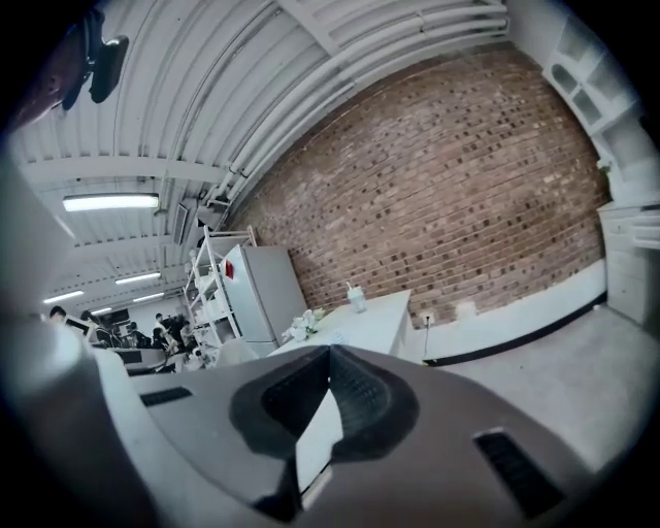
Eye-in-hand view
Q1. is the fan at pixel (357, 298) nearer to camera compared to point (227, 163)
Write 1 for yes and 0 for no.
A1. 1

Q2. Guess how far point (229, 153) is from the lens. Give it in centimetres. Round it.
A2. 155 centimetres

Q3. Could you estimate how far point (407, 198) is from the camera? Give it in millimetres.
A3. 1040 millimetres

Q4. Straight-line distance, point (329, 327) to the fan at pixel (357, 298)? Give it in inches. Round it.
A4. 9 inches

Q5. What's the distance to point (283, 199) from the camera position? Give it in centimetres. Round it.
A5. 167 centimetres

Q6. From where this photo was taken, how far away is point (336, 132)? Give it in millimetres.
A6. 1216 millimetres

